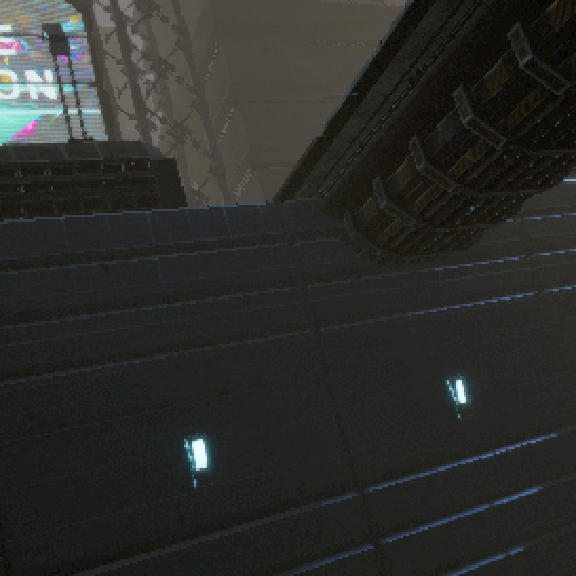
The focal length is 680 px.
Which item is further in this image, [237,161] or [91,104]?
[237,161]

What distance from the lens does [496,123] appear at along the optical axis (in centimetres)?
998

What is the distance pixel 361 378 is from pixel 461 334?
258 cm

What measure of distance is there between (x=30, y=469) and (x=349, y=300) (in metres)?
6.60

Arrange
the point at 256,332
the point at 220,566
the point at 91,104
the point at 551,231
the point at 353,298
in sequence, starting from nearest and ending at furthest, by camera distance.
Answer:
1. the point at 220,566
2. the point at 256,332
3. the point at 353,298
4. the point at 551,231
5. the point at 91,104

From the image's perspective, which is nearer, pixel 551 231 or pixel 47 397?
pixel 47 397

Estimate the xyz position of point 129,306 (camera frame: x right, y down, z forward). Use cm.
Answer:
(-283, 36, 1230)

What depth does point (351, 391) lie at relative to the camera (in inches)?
520

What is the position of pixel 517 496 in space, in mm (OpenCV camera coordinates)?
(4697, 4265, 13384)

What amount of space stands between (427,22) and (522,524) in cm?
958

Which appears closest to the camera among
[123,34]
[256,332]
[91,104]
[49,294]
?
[49,294]

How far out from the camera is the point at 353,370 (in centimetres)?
1338

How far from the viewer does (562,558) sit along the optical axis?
43.3ft

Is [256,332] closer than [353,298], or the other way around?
[256,332]

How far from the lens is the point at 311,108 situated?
2928cm

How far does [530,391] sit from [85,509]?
31.4 ft

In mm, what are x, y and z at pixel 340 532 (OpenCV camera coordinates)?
(956, 4382, 11856)

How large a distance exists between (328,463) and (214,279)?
406 cm

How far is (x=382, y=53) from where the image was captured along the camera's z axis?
1039cm

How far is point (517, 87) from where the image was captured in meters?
9.84

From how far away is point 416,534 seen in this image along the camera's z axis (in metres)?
12.3

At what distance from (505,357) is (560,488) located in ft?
9.76

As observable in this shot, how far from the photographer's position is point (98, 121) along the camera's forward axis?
82.6 ft
